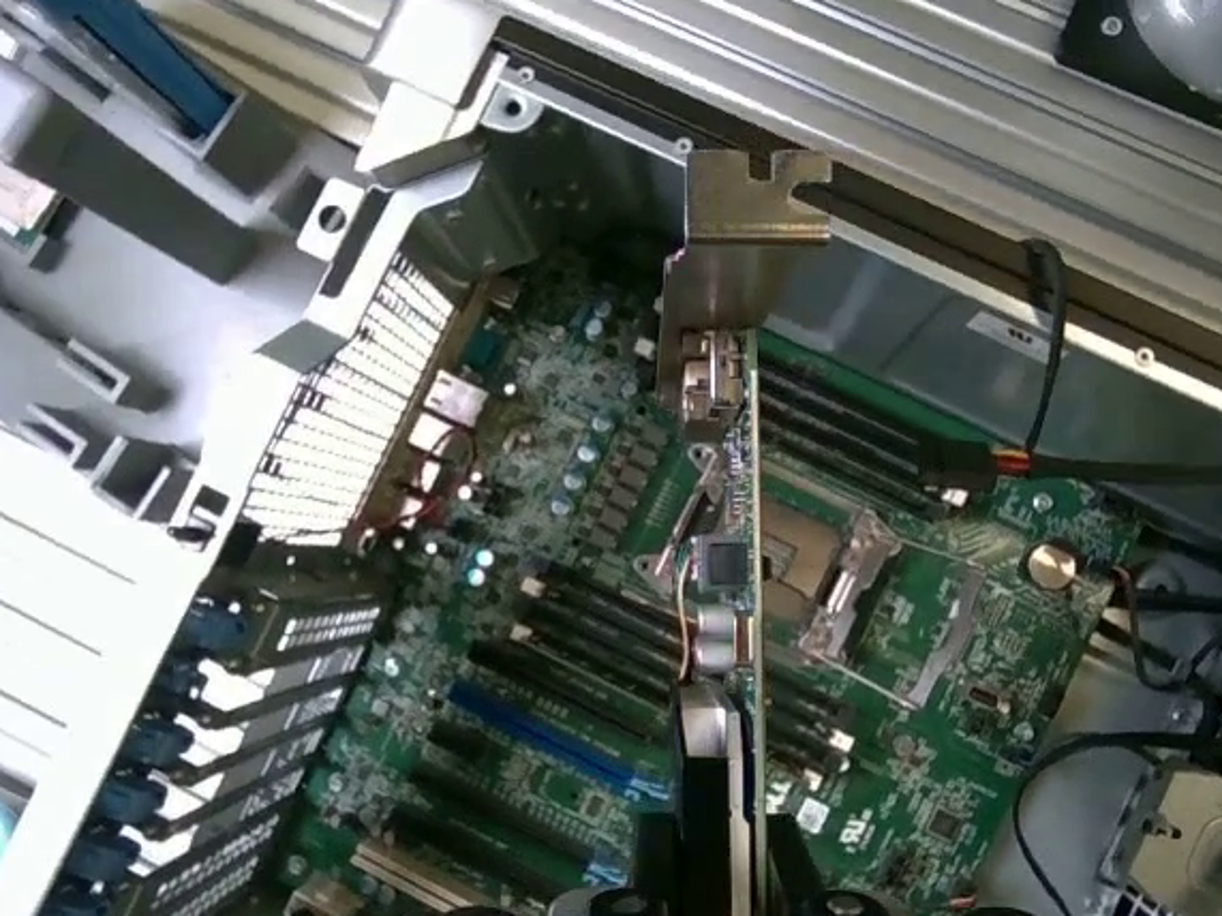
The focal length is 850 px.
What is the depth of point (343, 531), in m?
0.35
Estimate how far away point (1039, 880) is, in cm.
33.9
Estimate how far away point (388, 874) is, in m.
0.37
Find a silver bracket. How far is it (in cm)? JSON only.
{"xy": [747, 230], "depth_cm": 11.8}
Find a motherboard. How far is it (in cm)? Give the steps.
Location: (576, 568)
Edge pixels: (394, 554), (998, 824)
Apparent size = sqrt((998 - 394)^2 + (824 - 554)^2) = 662 px
Physical size ≈ 29.3 cm
Distance = focal length * physical size / apparent size = 850 * 29.3 / 662 = 37.6 cm
